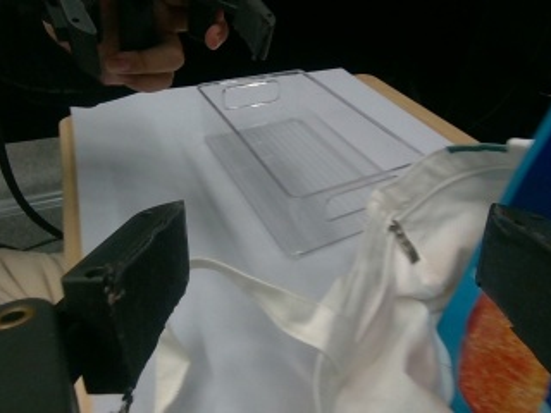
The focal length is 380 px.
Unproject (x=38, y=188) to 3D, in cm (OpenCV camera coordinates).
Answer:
(-85.3, -6.5, 139.1)

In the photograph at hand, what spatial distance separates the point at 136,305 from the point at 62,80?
11.72 inches

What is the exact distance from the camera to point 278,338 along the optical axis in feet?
0.976

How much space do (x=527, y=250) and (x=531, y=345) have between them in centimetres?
2.0

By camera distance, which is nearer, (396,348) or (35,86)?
(396,348)

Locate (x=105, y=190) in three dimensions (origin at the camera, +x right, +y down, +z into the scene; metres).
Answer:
(-0.194, -0.019, 0.440)

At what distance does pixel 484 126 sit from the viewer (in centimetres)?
156.1

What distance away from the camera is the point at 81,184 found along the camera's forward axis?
0.446m

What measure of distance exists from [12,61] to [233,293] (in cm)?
24.7

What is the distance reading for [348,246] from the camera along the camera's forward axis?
14.69 inches

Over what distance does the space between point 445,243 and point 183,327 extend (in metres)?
0.218

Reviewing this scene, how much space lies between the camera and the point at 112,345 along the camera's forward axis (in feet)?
0.208

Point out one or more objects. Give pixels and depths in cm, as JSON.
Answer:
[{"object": "strap", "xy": [267, 302], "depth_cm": 21.4}]

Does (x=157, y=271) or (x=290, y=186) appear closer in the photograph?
(x=157, y=271)

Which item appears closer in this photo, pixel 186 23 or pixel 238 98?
pixel 186 23

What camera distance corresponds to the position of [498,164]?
0.269 meters

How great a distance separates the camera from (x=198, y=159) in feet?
1.608

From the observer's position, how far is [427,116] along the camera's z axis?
64.6 cm
